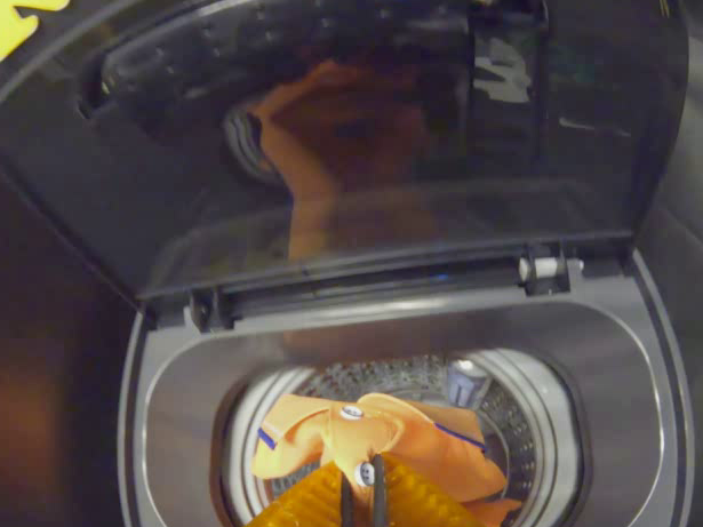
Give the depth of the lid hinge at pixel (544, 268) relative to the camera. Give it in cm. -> The camera sees the lid hinge at pixel (544, 268) at a depth of 19.1 cm.
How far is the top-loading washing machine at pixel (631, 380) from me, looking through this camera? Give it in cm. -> The estimated depth of the top-loading washing machine at pixel (631, 380) from the camera is 15.7 cm.
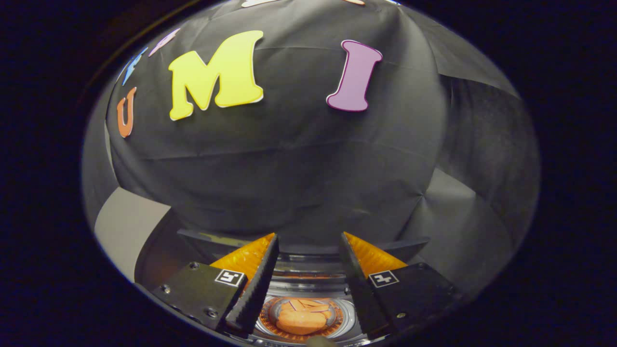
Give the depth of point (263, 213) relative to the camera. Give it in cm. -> The camera sees point (263, 213) at a depth of 71.7 cm.
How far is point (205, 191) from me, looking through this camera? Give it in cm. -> The estimated depth of point (205, 191) from the camera is 59.3 cm.
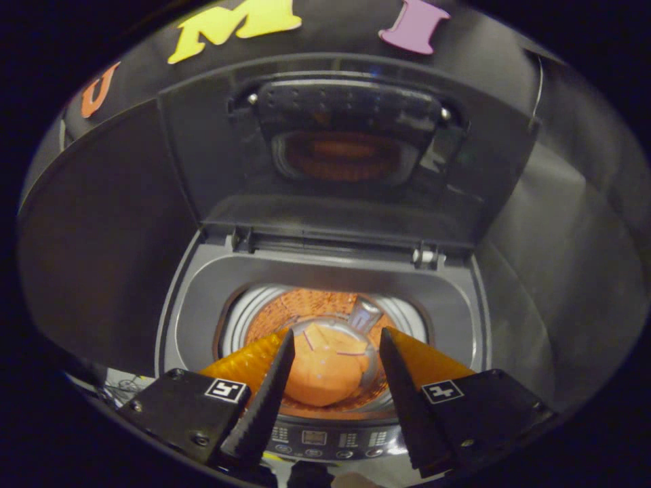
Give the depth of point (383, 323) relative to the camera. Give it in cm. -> The camera sees point (383, 323) at a depth of 24.1 cm.
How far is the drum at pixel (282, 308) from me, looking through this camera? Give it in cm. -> The estimated depth of the drum at pixel (282, 308) from the camera is 25.5 cm.
